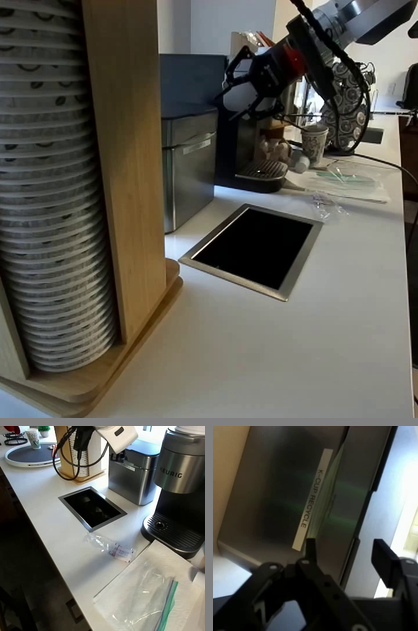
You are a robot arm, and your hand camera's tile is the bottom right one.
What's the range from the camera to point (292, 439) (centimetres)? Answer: ~27.9 cm
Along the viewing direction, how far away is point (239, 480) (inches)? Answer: ~12.7 in
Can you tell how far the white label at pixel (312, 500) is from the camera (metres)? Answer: ~0.250 m
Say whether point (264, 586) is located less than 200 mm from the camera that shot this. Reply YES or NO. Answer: YES
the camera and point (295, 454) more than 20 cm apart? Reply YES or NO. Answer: YES
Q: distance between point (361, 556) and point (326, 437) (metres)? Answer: ~0.147 m
